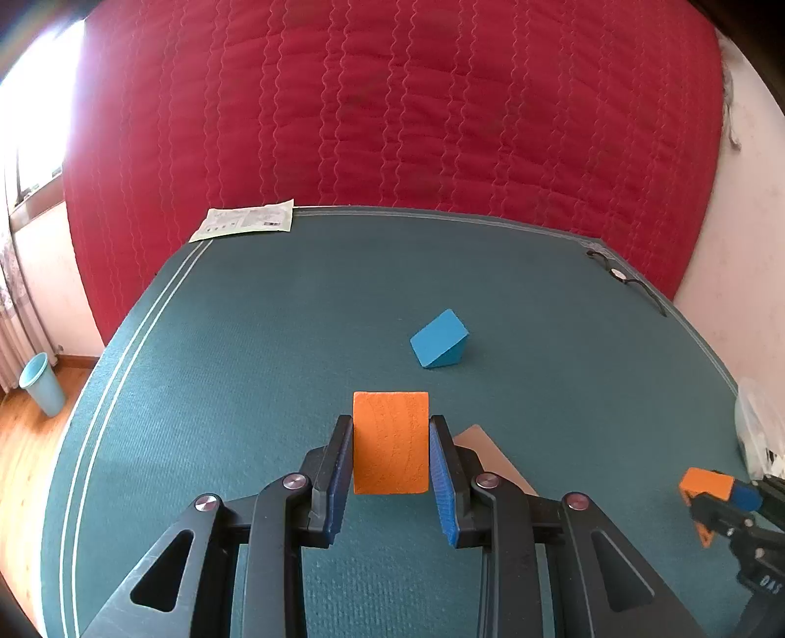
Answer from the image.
(1) If I drew a straight line from the blue wedge seen at (438, 339) to the paper leaflet seen at (245, 225), how long would it be? No need to be exact.
Solution: 12 inches
(2) What is the distance between the camera and the green table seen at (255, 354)? No need to be exact.
Solution: 8 inches
(3) How far from the camera would you say the orange block is? No need to be exact.
Solution: 4 inches
(4) For a 3 inches opening, is the blue wedge narrow enough?
Solution: yes
(5) Measure the straight-line distance from the green table to the orange block seen at (391, 441). No need to be exact.
Solution: 5 inches
